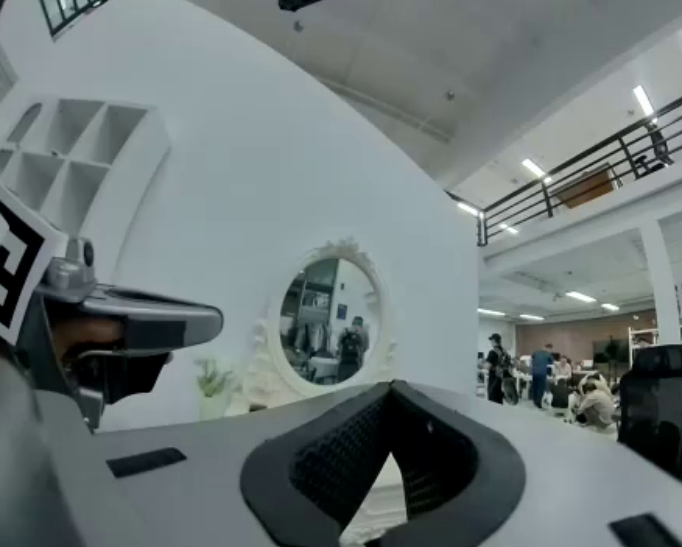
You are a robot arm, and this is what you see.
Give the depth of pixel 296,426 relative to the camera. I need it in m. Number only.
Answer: 0.07
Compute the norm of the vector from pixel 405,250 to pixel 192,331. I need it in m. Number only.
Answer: 1.11
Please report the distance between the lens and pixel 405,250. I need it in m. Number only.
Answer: 1.17
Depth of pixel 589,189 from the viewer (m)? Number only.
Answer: 1.79
